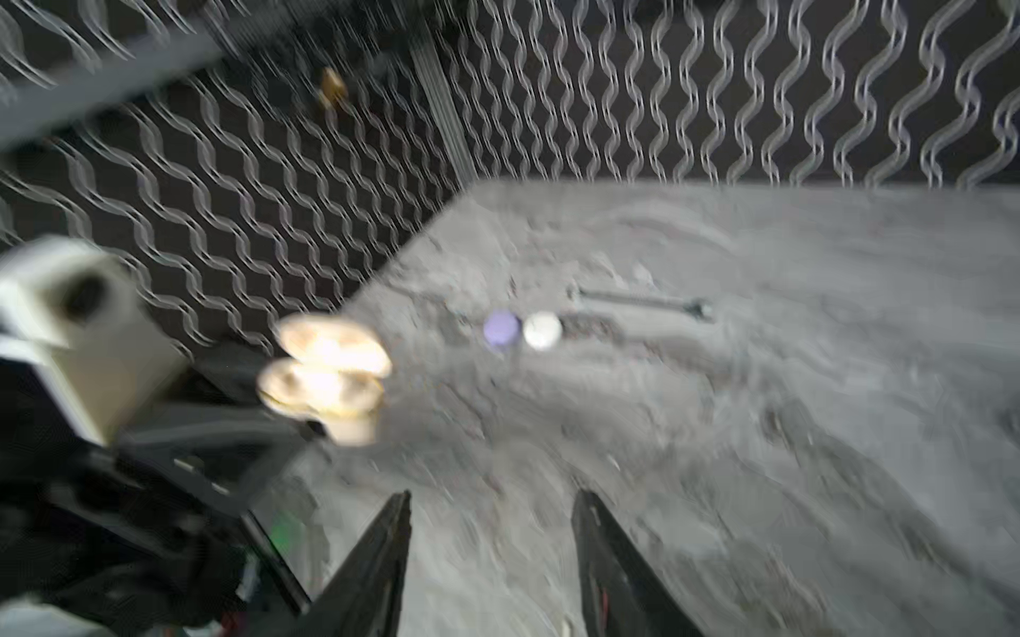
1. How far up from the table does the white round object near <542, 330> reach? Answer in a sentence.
It stands 22 millimetres high.
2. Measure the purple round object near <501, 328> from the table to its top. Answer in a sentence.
I'd say 20 millimetres.
